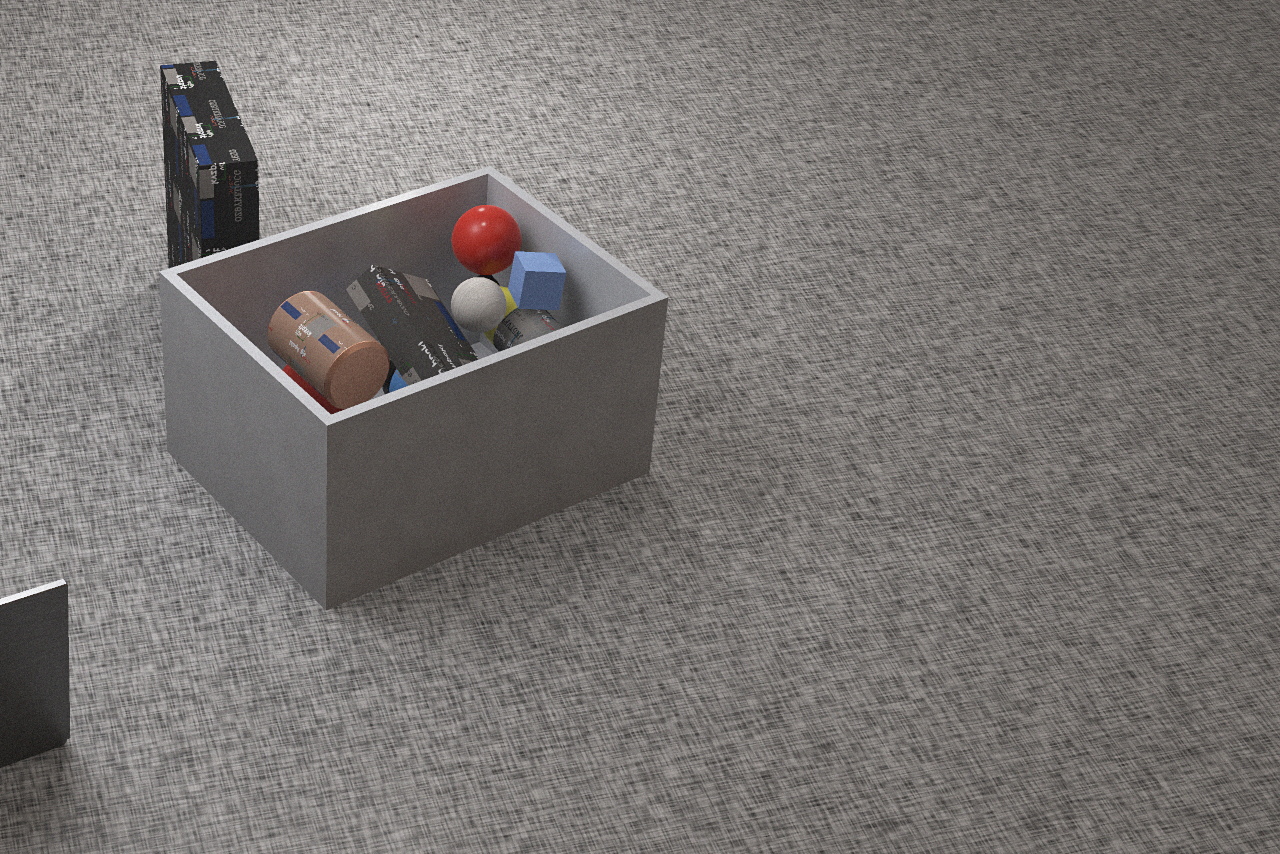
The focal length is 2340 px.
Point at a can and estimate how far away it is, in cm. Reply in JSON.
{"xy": [328, 349], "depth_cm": 221.1}
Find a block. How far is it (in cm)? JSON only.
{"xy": [537, 280], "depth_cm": 238.6}
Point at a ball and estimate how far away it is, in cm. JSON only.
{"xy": [478, 304], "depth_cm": 236.8}
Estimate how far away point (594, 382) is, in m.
2.32
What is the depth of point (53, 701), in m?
2.02
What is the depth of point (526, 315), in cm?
240.8
